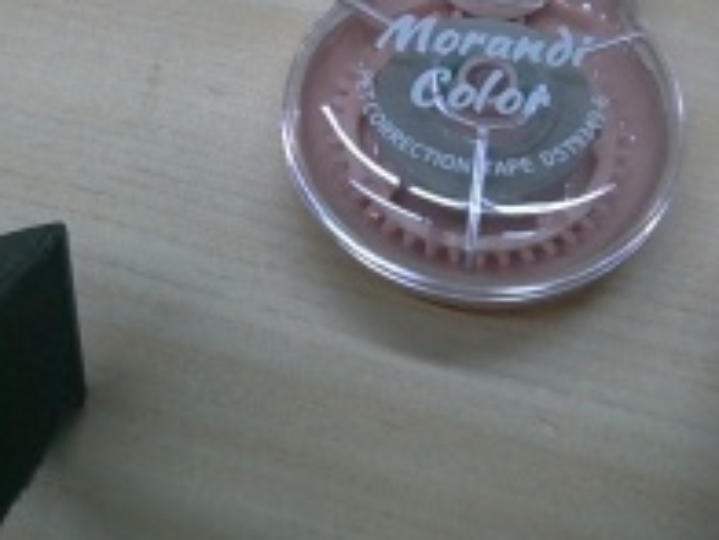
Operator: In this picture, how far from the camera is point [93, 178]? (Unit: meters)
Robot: About 0.116 m from the camera.
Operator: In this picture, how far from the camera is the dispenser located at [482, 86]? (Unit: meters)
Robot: About 0.103 m from the camera.
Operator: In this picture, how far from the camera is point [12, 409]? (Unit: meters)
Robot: About 0.075 m from the camera.
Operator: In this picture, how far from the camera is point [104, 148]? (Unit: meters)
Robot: About 0.118 m from the camera.
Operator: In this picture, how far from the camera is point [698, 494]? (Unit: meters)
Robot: About 0.098 m from the camera.
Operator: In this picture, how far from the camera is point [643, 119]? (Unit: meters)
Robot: About 0.102 m from the camera.
